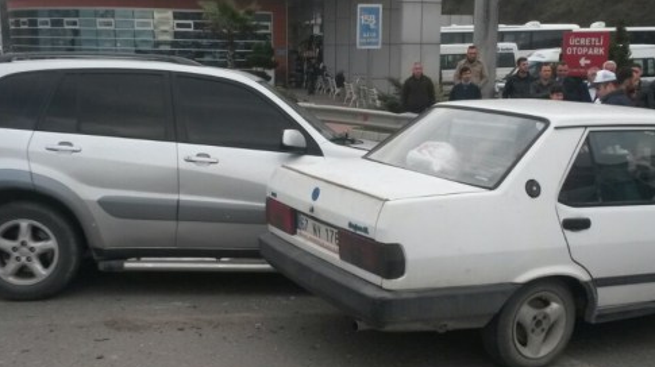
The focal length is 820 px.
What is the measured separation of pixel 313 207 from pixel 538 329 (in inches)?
58.3

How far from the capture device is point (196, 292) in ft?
20.3

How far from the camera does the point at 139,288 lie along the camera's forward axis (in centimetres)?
629

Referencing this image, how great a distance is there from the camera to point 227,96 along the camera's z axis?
20.1 feet

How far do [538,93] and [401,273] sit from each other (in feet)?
28.2

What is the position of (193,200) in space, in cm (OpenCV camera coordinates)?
(-94, 12, 587)

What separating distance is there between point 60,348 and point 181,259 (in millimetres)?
1196

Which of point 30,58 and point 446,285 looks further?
point 30,58

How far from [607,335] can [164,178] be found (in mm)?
3248

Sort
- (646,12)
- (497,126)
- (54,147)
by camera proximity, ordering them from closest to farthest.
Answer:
1. (497,126)
2. (54,147)
3. (646,12)

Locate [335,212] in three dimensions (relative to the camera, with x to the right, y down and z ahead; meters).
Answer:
(0.05, 0.16, 4.54)

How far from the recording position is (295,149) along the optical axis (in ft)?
19.8

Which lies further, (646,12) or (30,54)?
(646,12)

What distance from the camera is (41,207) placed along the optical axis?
5821 mm

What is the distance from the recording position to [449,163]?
4805mm

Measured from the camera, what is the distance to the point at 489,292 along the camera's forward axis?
14.1 ft

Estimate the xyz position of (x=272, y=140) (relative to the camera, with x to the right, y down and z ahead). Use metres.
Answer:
(-0.41, -0.31, 6.10)

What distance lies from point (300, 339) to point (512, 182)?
1726mm

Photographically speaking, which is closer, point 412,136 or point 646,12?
point 412,136

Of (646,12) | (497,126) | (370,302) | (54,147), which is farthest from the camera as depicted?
(646,12)

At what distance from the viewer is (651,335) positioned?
17.6 ft

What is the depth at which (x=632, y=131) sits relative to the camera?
490cm

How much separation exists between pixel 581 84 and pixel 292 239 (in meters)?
7.64
